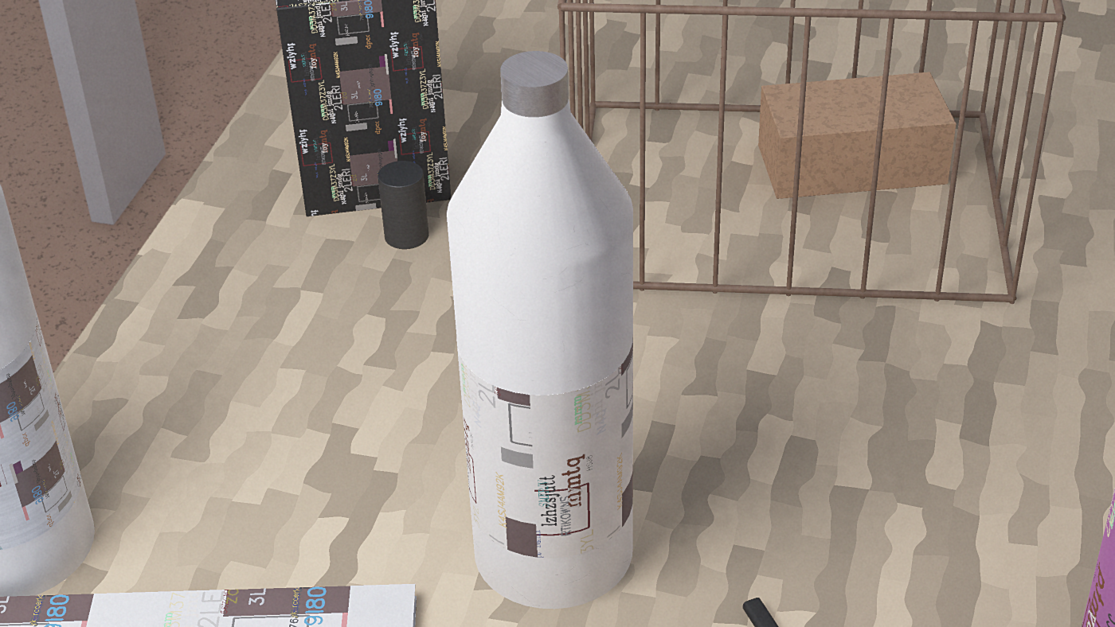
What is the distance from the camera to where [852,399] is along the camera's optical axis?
1.088 metres

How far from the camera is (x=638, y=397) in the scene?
1095 millimetres

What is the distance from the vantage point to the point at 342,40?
1162 mm

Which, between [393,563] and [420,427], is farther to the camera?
[420,427]

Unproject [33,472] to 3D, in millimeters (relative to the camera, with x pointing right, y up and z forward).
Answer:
(-273, -83, 940)

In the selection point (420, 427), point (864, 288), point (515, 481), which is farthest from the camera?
point (864, 288)

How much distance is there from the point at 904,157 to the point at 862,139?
1.39 inches

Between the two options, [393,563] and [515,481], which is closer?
[515,481]

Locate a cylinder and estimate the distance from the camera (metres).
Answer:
(403, 204), 1.190 metres

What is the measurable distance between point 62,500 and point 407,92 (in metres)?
0.373

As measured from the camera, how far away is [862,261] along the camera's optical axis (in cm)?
119.1

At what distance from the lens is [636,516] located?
3.341 ft

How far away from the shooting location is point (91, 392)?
111.1 centimetres

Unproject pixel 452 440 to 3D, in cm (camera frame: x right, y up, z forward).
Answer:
(-6.2, -7.5, 107.0)

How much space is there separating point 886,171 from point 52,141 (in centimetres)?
157.7

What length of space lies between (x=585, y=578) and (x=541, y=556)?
31mm

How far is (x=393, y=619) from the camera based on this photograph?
951mm

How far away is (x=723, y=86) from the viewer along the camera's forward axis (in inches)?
42.05
